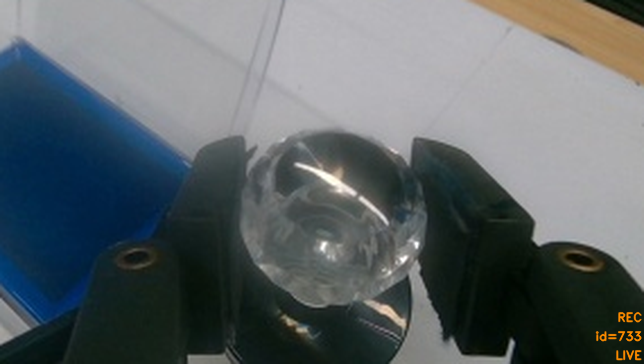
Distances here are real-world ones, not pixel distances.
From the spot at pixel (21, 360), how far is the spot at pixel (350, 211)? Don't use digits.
five centimetres
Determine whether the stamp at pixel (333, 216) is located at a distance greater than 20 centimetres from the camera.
no
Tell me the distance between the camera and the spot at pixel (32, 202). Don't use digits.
nineteen centimetres
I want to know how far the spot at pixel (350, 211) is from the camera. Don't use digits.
nine centimetres
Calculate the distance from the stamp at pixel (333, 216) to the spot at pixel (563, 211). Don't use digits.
nineteen centimetres
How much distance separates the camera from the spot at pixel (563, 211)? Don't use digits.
twenty-four centimetres
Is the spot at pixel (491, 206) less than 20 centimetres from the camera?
yes
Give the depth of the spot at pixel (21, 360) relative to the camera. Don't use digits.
six centimetres
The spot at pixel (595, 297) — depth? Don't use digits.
seven centimetres
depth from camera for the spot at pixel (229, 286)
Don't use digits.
eight centimetres
